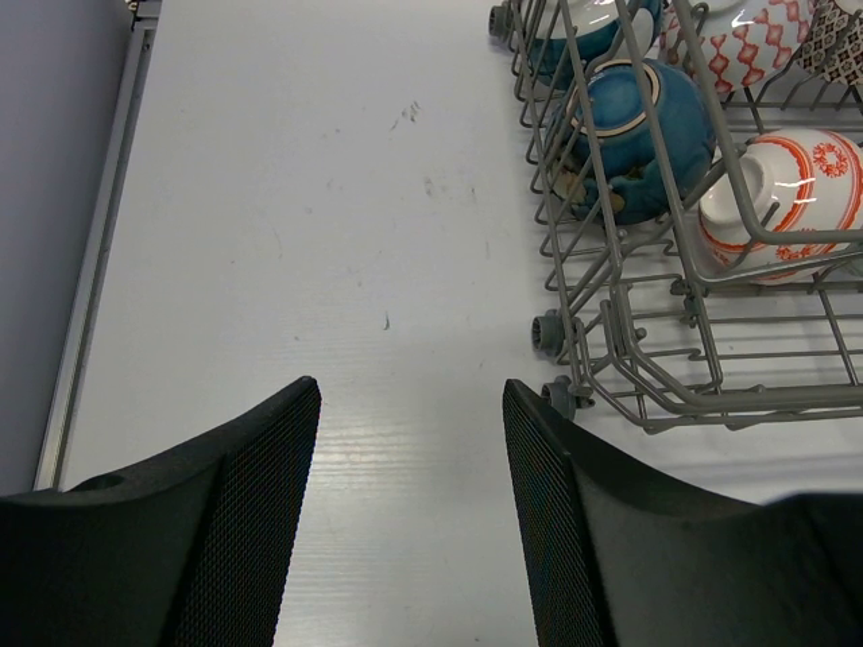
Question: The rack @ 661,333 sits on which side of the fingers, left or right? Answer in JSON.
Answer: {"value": "right"}

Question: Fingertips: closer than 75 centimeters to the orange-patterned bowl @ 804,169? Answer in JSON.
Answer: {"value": true}

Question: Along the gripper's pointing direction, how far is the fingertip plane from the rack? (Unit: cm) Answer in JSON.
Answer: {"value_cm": 18.2}

